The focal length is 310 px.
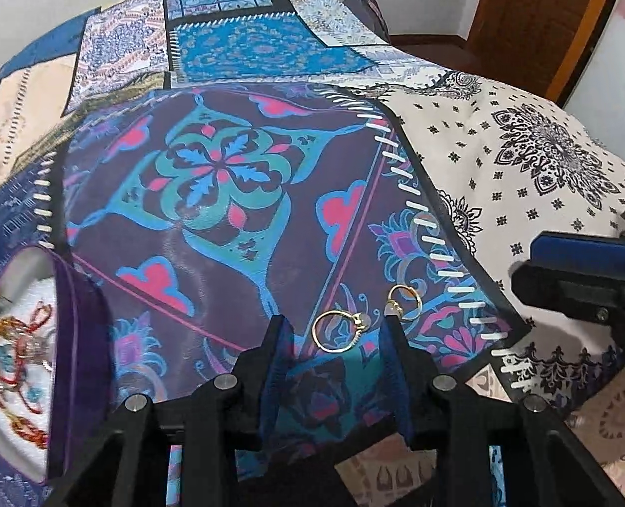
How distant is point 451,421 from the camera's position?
0.060 metres

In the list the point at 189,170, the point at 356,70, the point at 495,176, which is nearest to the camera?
the point at 189,170

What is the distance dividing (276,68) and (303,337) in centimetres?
32.0

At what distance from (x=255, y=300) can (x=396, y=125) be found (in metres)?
0.128

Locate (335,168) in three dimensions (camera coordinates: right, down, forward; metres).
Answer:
(0.011, -0.042, 0.148)

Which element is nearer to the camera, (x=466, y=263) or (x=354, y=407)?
(x=354, y=407)

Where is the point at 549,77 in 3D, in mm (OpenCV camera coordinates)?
(1227, -936, 1048)

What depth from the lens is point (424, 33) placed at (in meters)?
1.470

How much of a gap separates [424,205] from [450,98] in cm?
12.7

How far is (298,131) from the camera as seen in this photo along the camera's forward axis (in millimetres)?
158

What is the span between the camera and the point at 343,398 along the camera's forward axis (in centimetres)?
11.3

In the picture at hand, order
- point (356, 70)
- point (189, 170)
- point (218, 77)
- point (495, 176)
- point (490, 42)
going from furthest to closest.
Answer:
point (490, 42) → point (356, 70) → point (218, 77) → point (495, 176) → point (189, 170)

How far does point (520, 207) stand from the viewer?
0.465ft

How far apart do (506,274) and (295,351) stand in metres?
0.111

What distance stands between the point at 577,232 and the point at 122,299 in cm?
22.7

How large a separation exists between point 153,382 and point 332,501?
8.5 cm

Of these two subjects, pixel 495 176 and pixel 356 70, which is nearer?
pixel 495 176

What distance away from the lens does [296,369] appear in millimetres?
120

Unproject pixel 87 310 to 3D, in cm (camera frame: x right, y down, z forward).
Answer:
(-9.5, 2.4, 10.1)

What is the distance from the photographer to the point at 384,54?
1.251 feet

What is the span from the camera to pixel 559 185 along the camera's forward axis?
0.424ft

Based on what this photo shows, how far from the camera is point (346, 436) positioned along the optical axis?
0.103 meters

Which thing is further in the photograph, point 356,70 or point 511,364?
point 356,70
